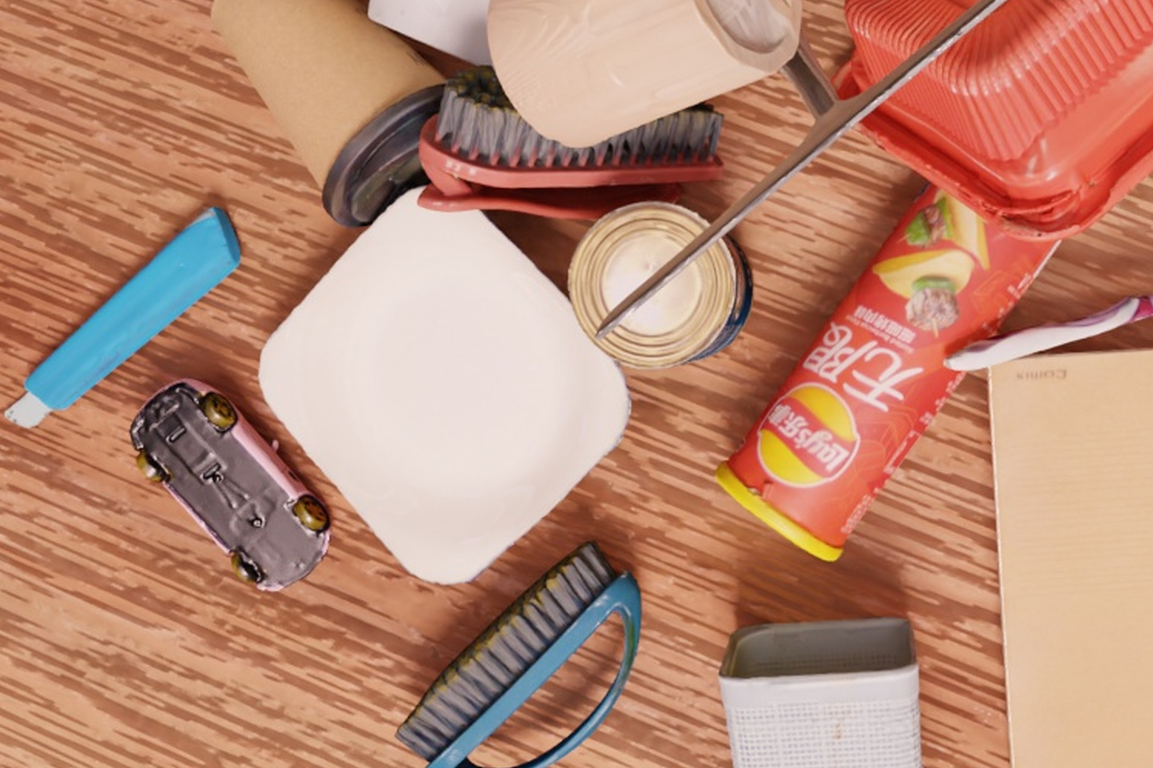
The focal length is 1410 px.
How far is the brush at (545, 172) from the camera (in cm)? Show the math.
Opposite edges: (419, 140), (721, 163)
Physical size parallel to the image plane ≈ 14.3 cm
Size in pixels = sqrt((721 - 419)^2 + (163 - 140)^2) = 303 px
Depth = focal length * physical size / size in pixels = 1410 * 14.3 / 303 = 66.5 cm
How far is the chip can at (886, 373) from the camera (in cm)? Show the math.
Opposite edges: (988, 220), (771, 528)
Physical size parallel to the image plane ≈ 17.9 cm
Size in pixels = sqrt((988 - 771)^2 + (528 - 220)^2) = 377 px
Depth = focal length * physical size / size in pixels = 1410 * 17.9 / 377 = 66.9 cm
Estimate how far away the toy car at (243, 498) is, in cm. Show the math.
Opposite edges: (150, 398), (313, 570)
Physical size parallel to the image plane ≈ 12.3 cm
Size in pixels = sqrt((313 - 150)^2 + (570 - 398)^2) = 237 px
Depth = focal length * physical size / size in pixels = 1410 * 12.3 / 237 = 73.2 cm
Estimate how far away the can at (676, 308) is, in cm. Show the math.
Opposite edges: (567, 287), (752, 288)
Physical size parallel to the image plane ≈ 8.7 cm
Size in pixels = sqrt((752 - 567)^2 + (288 - 287)^2) = 185 px
Depth = focal length * physical size / size in pixels = 1410 * 8.7 / 185 = 66.3 cm
